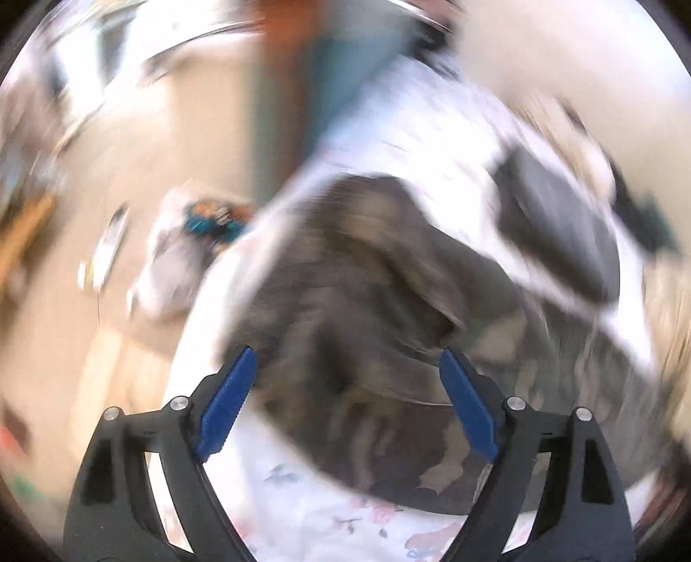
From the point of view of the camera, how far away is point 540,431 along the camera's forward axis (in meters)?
0.053

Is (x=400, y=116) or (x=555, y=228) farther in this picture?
(x=400, y=116)

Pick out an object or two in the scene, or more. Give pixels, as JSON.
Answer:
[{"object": "pale floor", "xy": [65, 281]}, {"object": "grey camouflage-patterned cloth pants", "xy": [367, 311]}]

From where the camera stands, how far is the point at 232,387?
0.274ft

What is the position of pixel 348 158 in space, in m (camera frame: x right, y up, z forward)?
(0.002, 0.130, 0.272)

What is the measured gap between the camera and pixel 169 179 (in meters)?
0.803

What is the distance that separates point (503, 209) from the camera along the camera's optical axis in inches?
11.35

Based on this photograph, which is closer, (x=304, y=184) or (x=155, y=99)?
(x=304, y=184)

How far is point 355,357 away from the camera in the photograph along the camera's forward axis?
17.3 centimetres

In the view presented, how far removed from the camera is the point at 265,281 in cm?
18.5

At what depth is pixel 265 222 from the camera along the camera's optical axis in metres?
0.231

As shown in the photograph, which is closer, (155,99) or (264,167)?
(264,167)

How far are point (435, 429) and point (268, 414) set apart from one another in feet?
0.395

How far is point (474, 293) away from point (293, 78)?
22.4 cm

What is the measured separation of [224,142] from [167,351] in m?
0.523

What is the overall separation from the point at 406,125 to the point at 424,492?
1.519ft

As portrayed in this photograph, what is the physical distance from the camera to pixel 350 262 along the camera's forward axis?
0.197m

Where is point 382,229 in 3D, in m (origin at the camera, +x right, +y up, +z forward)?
(0.026, 0.035, 0.192)
